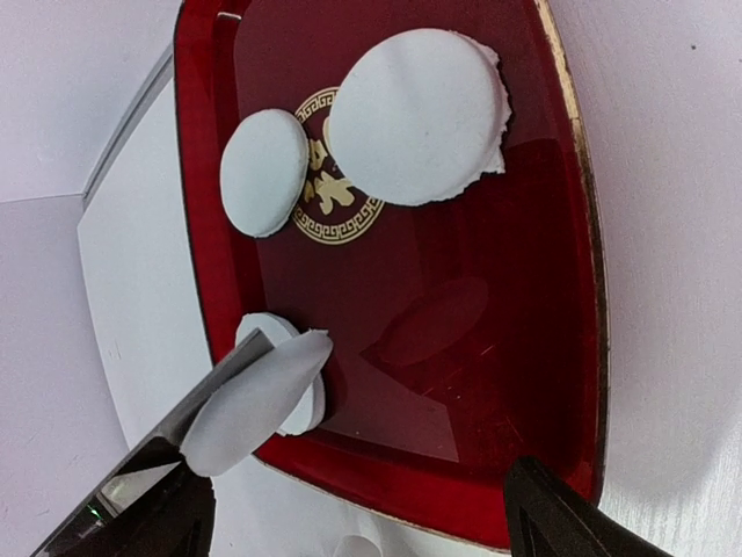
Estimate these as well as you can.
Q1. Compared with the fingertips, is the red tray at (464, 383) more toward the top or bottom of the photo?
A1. The red tray at (464, 383) is nearer the top of the photo than the fingertips.

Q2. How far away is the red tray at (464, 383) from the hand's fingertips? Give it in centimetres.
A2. The distance from the fingertips to the red tray at (464, 383) is 4.0 centimetres.

